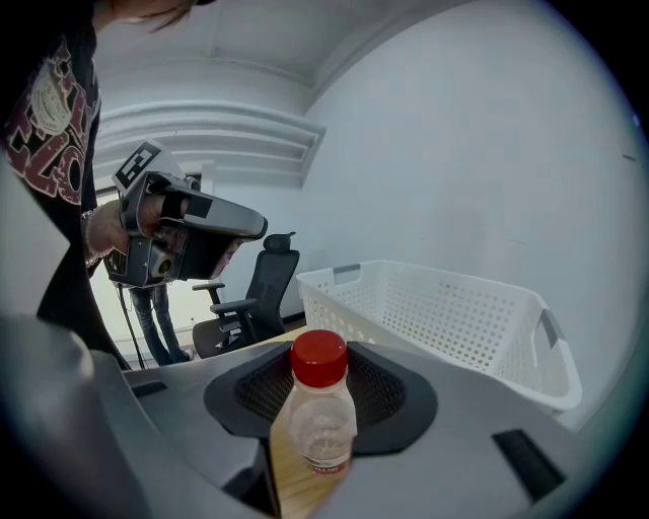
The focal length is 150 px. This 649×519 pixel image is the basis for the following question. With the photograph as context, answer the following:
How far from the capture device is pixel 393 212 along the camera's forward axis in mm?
825

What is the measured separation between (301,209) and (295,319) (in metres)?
1.40

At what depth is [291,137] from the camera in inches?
50.24

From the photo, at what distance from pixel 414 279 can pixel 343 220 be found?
940 mm

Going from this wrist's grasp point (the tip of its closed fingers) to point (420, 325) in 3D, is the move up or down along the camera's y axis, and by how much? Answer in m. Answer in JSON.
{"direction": "down", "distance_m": 0.099}

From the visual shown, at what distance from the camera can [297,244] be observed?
1.80 m

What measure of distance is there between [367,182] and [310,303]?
0.97 m

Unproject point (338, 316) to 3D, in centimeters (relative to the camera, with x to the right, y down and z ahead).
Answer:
(2.5, 7.5, 21.2)

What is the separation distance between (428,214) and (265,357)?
874 millimetres

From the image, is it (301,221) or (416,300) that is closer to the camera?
(416,300)

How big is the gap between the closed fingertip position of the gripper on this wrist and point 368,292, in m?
0.33

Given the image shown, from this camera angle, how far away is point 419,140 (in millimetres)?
604

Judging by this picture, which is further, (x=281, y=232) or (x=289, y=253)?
(x=281, y=232)

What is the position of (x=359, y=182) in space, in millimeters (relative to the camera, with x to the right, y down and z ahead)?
(273, -577, 999)

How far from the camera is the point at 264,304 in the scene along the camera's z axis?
111.1 centimetres

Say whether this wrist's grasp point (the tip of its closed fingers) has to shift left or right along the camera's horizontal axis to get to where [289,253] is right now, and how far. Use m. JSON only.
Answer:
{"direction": "left", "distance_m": 0.226}

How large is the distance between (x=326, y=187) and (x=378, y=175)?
22.50 inches

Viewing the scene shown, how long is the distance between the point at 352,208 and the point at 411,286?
88.1 cm

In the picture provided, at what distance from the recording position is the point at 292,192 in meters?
1.67

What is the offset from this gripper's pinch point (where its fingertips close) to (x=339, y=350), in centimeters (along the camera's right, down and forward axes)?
(1.8, -0.1, -2.1)

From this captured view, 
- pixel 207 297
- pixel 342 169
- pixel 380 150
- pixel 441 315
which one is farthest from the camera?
pixel 207 297

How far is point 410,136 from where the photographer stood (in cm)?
63.7

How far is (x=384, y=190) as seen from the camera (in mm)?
848

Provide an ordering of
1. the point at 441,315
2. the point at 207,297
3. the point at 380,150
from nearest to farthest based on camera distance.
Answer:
the point at 441,315
the point at 380,150
the point at 207,297

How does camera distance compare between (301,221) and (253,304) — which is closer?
(253,304)

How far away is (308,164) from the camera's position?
1.50 metres

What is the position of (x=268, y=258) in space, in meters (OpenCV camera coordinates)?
(-0.450, -0.045, 1.273)
